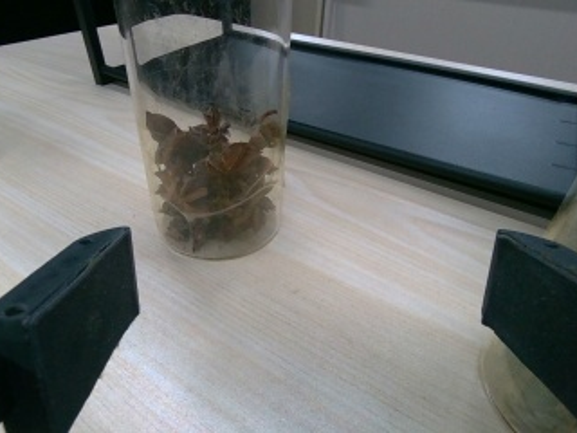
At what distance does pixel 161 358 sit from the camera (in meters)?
0.14

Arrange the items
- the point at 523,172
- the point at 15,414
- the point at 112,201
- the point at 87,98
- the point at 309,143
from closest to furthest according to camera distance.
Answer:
the point at 15,414 < the point at 112,201 < the point at 523,172 < the point at 309,143 < the point at 87,98

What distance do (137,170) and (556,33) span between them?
154.1 cm

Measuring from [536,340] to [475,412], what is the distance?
0.240 feet

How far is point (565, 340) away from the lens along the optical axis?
0.227ft

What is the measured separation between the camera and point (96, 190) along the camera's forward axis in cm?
22.4

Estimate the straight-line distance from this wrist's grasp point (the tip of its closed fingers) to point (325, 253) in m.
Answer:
0.08

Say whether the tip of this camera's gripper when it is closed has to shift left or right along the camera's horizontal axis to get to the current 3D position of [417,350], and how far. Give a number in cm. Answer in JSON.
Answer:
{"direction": "right", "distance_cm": 4.5}

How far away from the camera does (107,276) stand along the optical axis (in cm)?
8.1

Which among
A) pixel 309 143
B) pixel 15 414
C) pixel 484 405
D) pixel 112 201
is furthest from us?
pixel 309 143

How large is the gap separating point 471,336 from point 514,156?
0.16 metres

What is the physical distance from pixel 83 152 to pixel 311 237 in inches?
6.68

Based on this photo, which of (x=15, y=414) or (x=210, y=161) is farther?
(x=210, y=161)

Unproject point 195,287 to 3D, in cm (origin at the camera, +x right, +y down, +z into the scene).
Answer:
(-4.1, 3.1, 16.9)

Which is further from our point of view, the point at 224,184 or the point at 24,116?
the point at 24,116

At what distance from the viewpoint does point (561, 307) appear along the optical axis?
69mm

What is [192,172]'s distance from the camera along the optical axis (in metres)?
0.16

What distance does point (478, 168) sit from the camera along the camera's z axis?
0.25 m

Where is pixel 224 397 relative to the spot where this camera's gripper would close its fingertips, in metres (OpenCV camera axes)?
(-0.026, 0.053, 0.018)

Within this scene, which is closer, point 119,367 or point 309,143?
point 119,367

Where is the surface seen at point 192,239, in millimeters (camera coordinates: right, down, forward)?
(-44, 10, 177)

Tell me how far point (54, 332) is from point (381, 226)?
0.17 meters

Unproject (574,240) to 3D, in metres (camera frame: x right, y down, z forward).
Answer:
(0.076, 0.006, 0.107)

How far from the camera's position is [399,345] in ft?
0.50

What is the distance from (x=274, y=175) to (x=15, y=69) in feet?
1.23

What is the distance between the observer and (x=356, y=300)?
16.9cm

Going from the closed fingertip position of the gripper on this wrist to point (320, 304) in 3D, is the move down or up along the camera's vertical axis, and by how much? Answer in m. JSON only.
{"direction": "down", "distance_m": 0.028}
